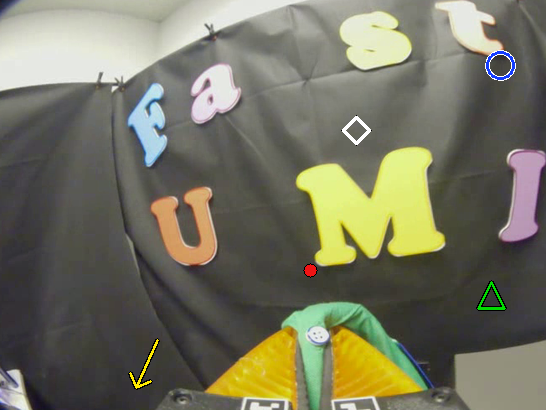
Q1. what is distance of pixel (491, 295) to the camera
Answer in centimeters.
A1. roughly 52.9 cm

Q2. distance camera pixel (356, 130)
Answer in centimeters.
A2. roughly 65.9 cm

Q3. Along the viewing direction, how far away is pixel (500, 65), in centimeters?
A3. roughly 44.2 cm

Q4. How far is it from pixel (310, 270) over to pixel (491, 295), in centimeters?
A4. roughly 55.6 cm

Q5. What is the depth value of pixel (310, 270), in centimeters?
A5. roughly 76.3 cm

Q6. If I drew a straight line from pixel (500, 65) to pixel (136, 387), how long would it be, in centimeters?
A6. roughly 193.4 cm

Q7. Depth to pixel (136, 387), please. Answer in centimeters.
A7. roughly 81.7 cm

